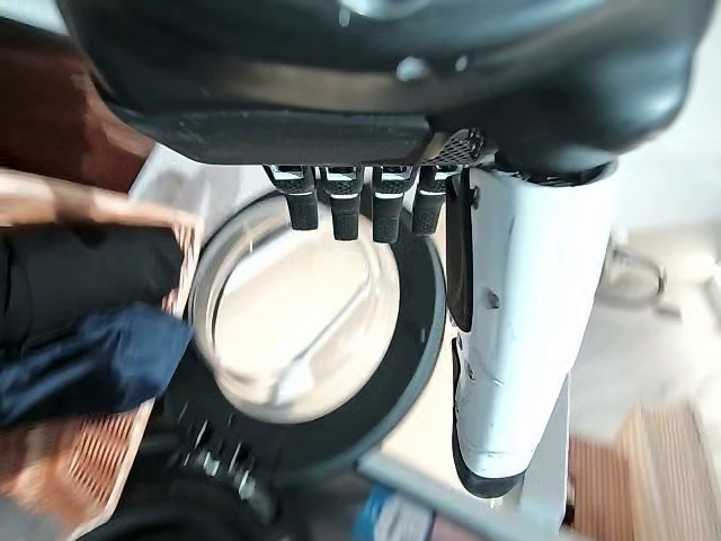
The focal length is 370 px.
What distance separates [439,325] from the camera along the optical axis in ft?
1.237

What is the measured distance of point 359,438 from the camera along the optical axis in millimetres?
379

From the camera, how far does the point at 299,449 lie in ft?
1.316

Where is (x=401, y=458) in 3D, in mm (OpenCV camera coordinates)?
(32, 208, 400)

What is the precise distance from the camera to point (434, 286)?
0.384 m

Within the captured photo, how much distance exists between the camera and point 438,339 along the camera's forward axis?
0.378 metres

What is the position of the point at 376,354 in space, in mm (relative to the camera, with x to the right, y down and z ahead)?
(5, 97, 405)

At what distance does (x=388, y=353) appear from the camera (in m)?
0.395

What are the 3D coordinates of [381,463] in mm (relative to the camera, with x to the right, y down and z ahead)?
(10, 211, 394)

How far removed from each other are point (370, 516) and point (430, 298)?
228 millimetres

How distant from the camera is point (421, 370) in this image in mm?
374

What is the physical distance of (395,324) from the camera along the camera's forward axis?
1.308 ft

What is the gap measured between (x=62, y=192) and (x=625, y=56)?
31.9cm

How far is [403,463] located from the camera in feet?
1.296
